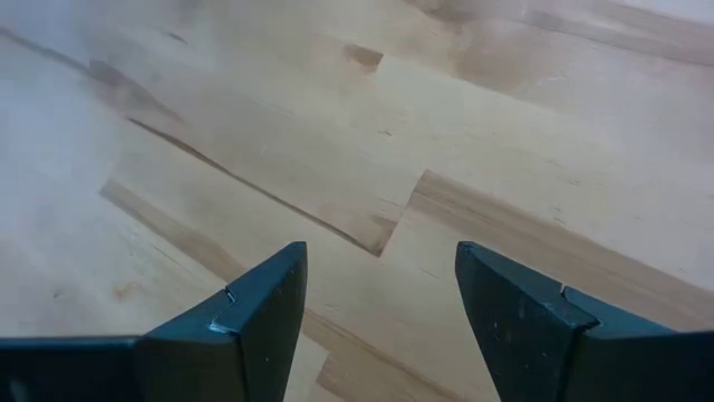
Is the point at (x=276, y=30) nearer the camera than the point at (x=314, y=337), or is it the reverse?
The point at (x=314, y=337), I think.
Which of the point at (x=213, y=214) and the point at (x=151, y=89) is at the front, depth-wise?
The point at (x=213, y=214) is the nearer one.
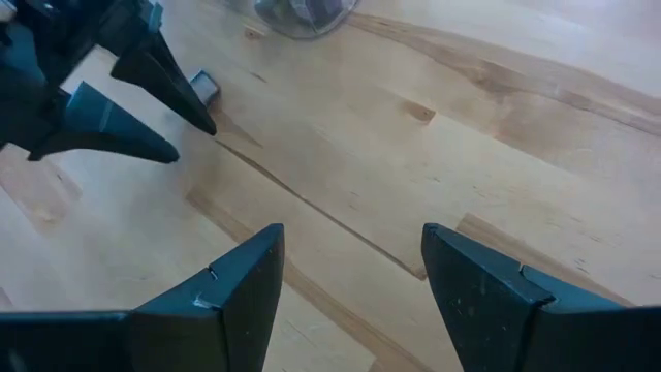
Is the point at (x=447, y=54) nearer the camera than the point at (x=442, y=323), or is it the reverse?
The point at (x=442, y=323), I think.
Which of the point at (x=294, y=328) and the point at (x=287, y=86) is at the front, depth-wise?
The point at (x=294, y=328) is the nearer one.
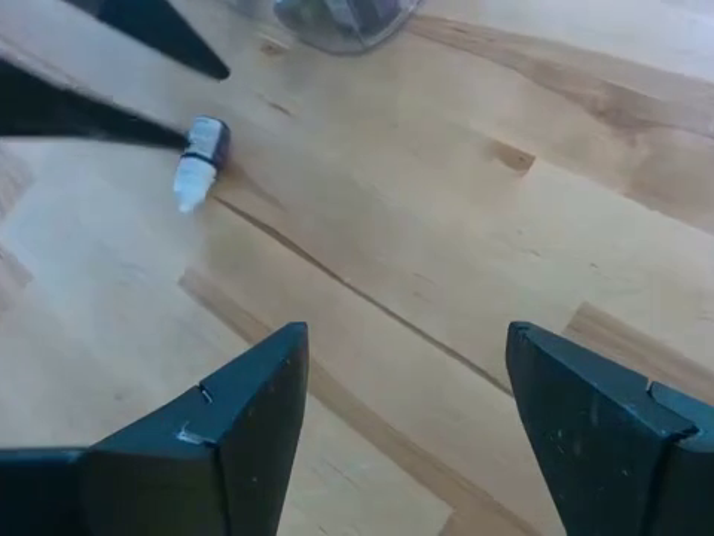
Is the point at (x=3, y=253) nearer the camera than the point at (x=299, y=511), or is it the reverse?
The point at (x=299, y=511), I think.
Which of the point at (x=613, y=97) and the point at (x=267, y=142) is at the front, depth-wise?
The point at (x=613, y=97) is the nearer one.
